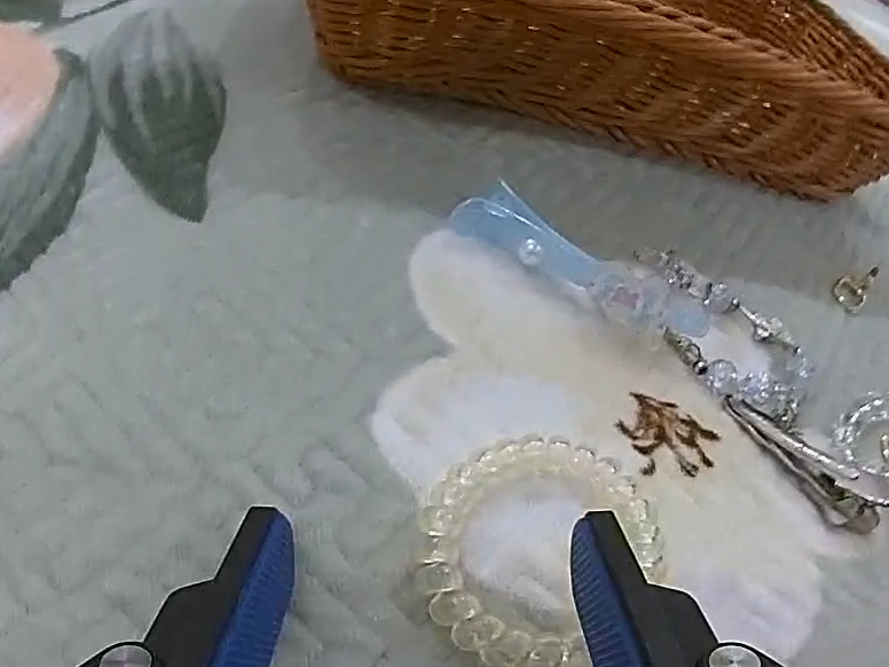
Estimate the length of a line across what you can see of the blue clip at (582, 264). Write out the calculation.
Real span ≈ 7.9 cm
Endpoints: (466, 200), (704, 333)
Span in pixels = √((704 − 466)² + (333 − 200)²) = 273 px
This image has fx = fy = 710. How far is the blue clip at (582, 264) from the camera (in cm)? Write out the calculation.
Distance = focal length × real span ÷ span in pixels = 710 × 7.9 ÷ 273 = 20.5 cm
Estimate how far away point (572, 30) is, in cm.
21.1
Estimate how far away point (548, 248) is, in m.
0.19
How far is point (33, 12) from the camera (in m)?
0.24
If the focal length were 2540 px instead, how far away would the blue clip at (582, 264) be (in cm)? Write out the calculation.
Distance = focal length × real span ÷ span in pixels = 2540 × 7.9 ÷ 273 = 73.5 cm
